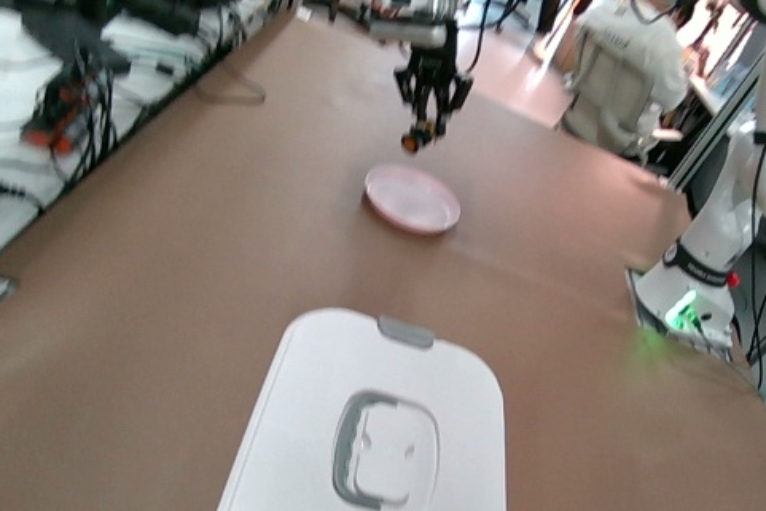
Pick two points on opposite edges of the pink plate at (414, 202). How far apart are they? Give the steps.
Real size ≈ 18.3 cm
Edges: (365, 177), (456, 222)
Apparent size = √((456 − 365)² + (222 − 177)²) = 102 px
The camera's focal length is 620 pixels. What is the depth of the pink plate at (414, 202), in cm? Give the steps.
Distance = focal length × real size ÷ apparent size = 620 × 18.3 ÷ 102 = 111.2 cm
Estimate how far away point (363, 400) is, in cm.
59.5
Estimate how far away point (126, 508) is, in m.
0.573
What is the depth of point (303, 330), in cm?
62.5
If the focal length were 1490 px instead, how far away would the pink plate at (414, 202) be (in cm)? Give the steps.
Distance = focal length × real size ÷ apparent size = 1490 × 18.3 ÷ 102 = 267.3 cm
